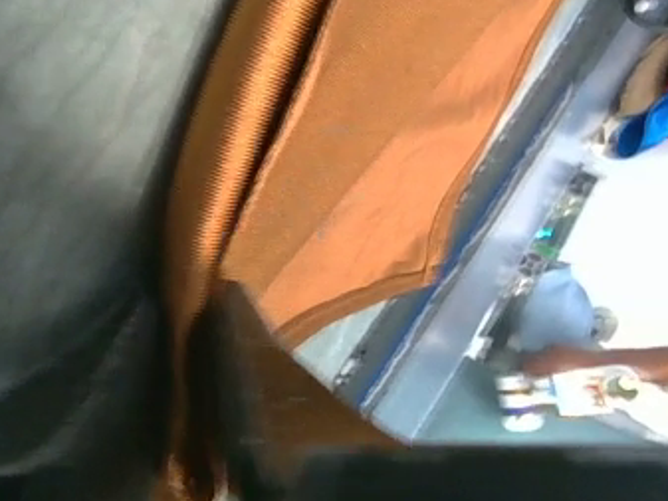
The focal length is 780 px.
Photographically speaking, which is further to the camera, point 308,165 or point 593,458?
point 308,165

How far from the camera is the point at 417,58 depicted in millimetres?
209

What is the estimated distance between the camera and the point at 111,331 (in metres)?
0.11

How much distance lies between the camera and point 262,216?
163 millimetres

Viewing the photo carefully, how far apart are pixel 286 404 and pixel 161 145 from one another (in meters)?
0.06

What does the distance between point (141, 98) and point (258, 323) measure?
38 mm

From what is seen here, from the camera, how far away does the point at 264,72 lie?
12.7cm

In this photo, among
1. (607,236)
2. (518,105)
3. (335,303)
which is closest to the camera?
(335,303)

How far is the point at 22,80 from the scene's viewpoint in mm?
89

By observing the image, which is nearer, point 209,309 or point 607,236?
point 209,309

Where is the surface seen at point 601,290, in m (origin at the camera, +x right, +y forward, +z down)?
(0.388, 1.210, 0.056)

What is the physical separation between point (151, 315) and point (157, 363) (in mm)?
18

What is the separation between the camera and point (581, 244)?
1.20m

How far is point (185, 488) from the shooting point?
14.6 cm

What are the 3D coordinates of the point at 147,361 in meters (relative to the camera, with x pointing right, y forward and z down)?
(-0.028, 0.113, 0.016)

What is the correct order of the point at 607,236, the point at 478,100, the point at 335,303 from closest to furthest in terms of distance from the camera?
the point at 335,303 < the point at 478,100 < the point at 607,236

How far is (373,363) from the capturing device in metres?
0.40

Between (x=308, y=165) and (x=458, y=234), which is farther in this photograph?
(x=458, y=234)

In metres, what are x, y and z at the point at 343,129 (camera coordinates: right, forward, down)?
(0.002, 0.187, -0.029)

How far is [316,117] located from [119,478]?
3.86 inches

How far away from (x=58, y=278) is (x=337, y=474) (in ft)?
0.31

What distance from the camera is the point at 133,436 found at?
0.330 ft

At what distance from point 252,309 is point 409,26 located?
0.10 metres
